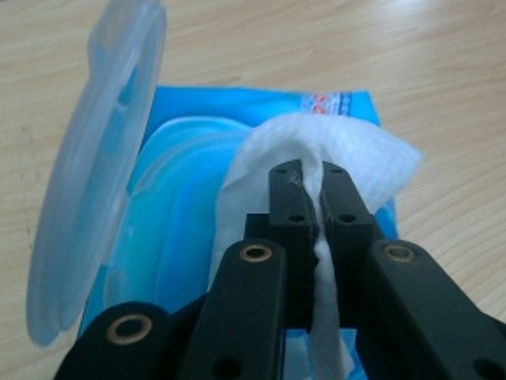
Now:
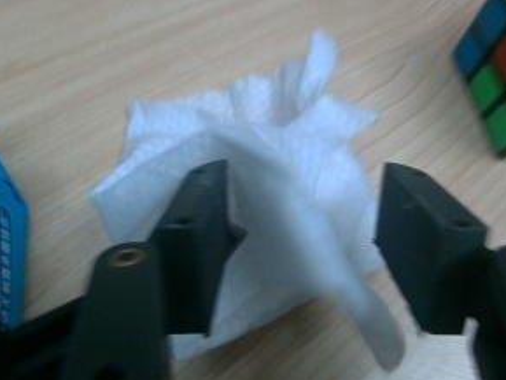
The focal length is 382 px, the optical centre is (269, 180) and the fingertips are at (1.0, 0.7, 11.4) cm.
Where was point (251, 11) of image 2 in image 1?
[459, 93]
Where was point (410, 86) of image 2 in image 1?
out of view
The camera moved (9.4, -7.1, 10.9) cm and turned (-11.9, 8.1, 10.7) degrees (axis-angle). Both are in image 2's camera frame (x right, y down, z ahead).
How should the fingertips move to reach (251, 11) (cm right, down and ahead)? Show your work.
In image 1: (459, 93)
Lens distortion: small
With the camera's turn undone = (459, 93) rotated by (11.9, -8.1, -10.7) degrees = (381, -19)
Shift in x = 381 - 251 = 130 px
Pixels from centre = 381 - 269 = 112 px
Depth = (focal length · move right - pixels from centre · move ahead) / shift = (382 · 9.4 - 112 · 10.9) / 130 = (3590.8 - 1220.8) / 130 = 2370 / 130 = 18.2 cm
Right of the camera = (x - centre x) · depth / focal length = (251 - 269) · 18.2 / 382 = -0.9 cm
Down from the camera = (y - centre y) · depth / focal length = (11 - 180) · 18.2 / 382 = -8.1 cm
From the fingertips = (right, down, depth) - fingertips = (-0.9, -8.1, 18.2) - (1.0, 0.7, 11.4) = (-1.9, -8.8, 6.8) cm
Is that point where the fingertips would close? no
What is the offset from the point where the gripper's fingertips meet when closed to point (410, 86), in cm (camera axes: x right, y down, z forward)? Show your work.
In image 1: out of view, so can't triangulate
Depth by eye ≈ 16.2 cm
Right of the camera = (x - centre x) · depth / focal length = (410 - 269) · 16.2 / 382 = 6.0 cm
Down from the camera = (y - centre y) · depth / focal length = (86 - 180) · 16.2 / 382 = -4.0 cm
From the fingertips = (right, down, depth) - fingertips = (6.0, -4.0, 16.2) - (1.0, 0.7, 11.4) = (5.0, -4.7, 4.8) cm
Is that point where the fingertips would close? no
